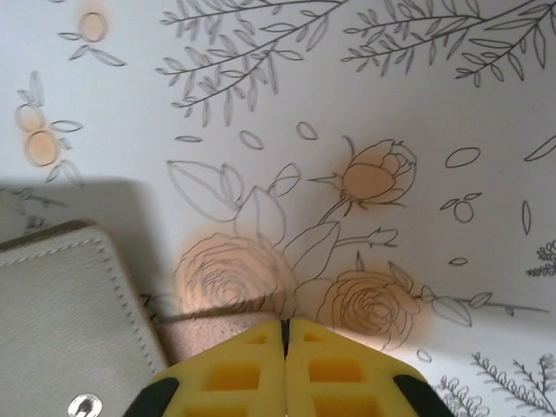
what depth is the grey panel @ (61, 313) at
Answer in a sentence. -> Measured from the camera, the grey panel @ (61, 313) is 95 mm away.
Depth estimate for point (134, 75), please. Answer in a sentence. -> The range from the camera to point (134, 75) is 98 mm.
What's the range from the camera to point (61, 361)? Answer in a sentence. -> The depth of point (61, 361) is 98 mm.
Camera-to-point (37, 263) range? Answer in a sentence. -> In camera coordinates, point (37, 263) has a depth of 91 mm.
